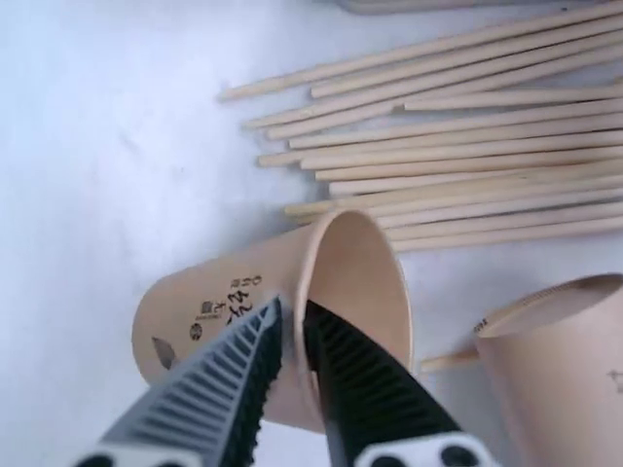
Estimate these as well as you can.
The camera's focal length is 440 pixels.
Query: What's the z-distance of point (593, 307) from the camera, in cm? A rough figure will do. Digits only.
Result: 11
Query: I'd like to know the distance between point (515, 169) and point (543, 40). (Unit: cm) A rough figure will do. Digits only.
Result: 5
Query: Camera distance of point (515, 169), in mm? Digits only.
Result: 171
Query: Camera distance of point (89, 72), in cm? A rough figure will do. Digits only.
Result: 19
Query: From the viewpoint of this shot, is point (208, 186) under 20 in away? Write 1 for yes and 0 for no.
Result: 1
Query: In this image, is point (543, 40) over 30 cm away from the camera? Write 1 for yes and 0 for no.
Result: 0
